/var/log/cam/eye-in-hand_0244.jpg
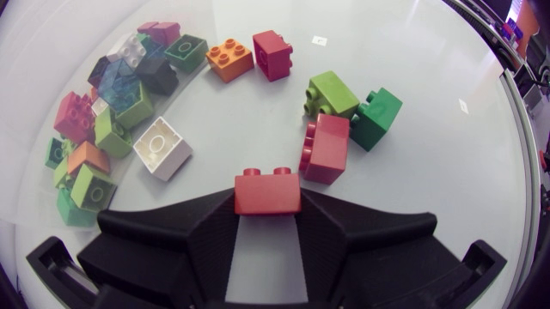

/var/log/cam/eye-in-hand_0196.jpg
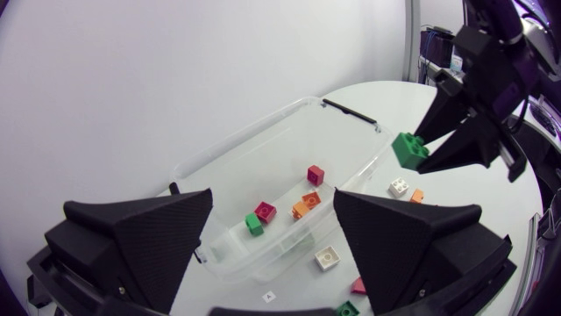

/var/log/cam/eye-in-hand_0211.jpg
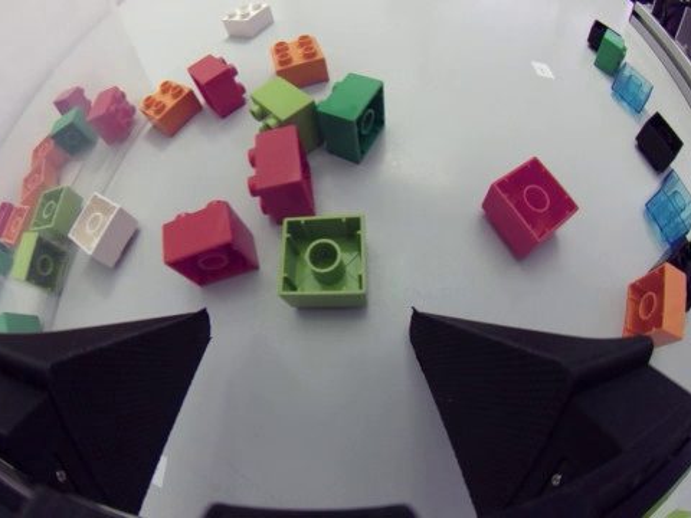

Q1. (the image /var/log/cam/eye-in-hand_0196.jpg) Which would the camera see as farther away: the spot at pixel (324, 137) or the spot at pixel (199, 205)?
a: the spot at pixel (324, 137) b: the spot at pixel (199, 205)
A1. a

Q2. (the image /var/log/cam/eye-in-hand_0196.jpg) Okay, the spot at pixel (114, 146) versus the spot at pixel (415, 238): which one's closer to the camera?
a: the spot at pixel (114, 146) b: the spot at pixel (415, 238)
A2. b

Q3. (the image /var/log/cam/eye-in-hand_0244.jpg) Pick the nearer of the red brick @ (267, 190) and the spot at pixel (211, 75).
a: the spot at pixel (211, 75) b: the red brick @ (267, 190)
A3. b

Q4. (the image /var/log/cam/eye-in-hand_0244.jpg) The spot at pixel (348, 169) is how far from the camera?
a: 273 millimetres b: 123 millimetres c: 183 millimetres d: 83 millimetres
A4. b

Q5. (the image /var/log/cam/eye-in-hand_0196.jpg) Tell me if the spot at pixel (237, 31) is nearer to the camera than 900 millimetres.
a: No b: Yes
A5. b

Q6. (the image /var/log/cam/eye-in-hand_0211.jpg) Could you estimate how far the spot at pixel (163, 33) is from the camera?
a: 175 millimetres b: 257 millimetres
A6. b

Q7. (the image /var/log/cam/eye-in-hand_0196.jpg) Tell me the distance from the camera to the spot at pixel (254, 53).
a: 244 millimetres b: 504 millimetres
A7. b

